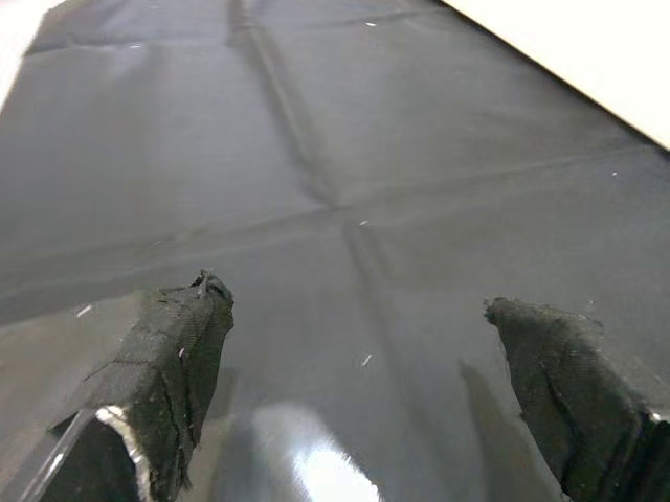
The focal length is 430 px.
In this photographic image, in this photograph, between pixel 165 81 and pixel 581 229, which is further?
pixel 165 81

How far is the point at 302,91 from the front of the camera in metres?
0.244

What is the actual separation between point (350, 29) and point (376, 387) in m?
0.264

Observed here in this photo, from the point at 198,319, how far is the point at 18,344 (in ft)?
0.303

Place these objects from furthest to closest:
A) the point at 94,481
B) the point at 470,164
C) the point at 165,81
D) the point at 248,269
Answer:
the point at 165,81, the point at 470,164, the point at 248,269, the point at 94,481

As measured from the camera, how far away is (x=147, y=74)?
0.254m

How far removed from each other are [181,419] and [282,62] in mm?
246

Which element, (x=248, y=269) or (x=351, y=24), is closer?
(x=248, y=269)

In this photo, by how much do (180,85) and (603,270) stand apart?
235 millimetres

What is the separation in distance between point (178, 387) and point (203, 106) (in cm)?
19.7

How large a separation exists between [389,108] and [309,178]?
0.240ft

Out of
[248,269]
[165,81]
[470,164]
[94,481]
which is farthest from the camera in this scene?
[165,81]

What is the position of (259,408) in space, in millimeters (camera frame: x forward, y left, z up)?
(124, 23, -46)

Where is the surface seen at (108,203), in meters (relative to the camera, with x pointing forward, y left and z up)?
(0.181, 0.098, 0.020)

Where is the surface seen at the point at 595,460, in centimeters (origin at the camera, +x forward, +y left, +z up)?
(6.7, -4.1, -3.4)

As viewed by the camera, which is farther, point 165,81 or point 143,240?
point 165,81

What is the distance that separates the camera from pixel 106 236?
0.168 meters

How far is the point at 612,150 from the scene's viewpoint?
207 millimetres

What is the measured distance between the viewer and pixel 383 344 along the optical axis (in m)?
0.138

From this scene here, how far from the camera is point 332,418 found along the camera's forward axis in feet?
0.402

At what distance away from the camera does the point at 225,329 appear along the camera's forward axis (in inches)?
3.86

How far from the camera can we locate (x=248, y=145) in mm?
209

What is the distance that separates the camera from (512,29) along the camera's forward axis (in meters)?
0.275
